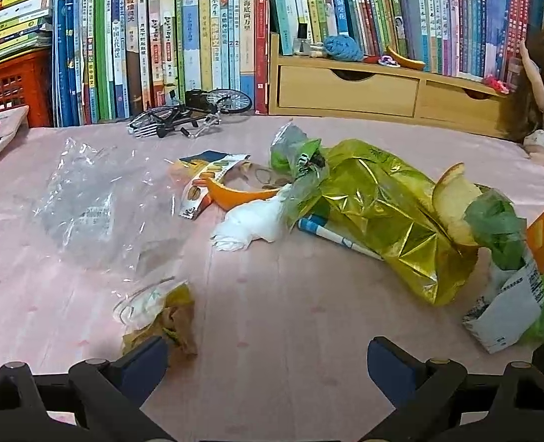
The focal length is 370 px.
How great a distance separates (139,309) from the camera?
181 millimetres

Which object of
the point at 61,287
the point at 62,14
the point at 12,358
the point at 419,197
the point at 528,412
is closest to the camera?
the point at 528,412

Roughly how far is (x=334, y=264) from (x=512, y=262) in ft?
0.381

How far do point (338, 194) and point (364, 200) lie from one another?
0.73 inches

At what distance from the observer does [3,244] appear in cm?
24.7

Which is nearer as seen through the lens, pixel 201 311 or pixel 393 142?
pixel 201 311

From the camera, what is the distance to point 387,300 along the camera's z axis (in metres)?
0.216

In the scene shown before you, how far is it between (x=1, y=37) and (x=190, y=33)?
0.323m

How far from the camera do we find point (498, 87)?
550 mm

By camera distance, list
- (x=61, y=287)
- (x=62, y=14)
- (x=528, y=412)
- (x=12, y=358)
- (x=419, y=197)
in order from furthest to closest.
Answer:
(x=62, y=14)
(x=419, y=197)
(x=61, y=287)
(x=12, y=358)
(x=528, y=412)

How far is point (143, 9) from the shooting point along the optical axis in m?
0.489

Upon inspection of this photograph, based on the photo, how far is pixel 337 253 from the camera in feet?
0.832

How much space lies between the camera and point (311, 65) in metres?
0.547

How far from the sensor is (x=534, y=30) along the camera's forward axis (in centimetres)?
50.6

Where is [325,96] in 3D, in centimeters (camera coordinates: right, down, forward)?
(8.4, -20.1, 56.8)

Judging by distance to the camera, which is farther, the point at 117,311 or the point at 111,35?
the point at 111,35

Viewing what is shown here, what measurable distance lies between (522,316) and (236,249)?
0.186 metres

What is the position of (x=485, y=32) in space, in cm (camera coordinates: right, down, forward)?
(39.5, -36.2, 54.5)

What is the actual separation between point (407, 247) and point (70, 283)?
21.5 centimetres

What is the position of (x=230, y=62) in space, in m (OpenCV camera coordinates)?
(-0.067, -0.258, 0.563)

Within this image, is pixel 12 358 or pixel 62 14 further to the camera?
pixel 62 14

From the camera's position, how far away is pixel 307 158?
0.260 metres

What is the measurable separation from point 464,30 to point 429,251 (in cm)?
56.0
